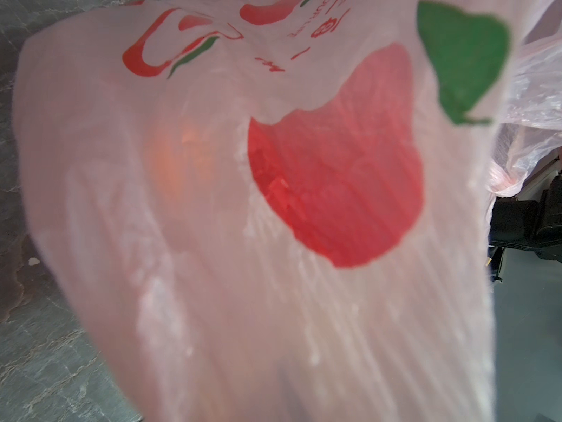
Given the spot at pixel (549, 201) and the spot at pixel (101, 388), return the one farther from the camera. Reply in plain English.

Between the spot at pixel (549, 201) and the spot at pixel (101, 388), the greater distance from the camera belongs to the spot at pixel (549, 201).

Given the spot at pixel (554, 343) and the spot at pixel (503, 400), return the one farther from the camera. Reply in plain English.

Between the spot at pixel (554, 343) and the spot at pixel (503, 400), the greater distance from the camera belongs to the spot at pixel (554, 343).

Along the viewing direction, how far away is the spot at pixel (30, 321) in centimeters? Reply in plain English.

Seen from the camera, the spot at pixel (30, 321) lies at a depth of 17.4 cm.

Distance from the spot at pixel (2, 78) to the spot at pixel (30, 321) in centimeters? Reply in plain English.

The spot at pixel (2, 78) lies at a distance from the spot at pixel (30, 321) of about 17.0 cm.

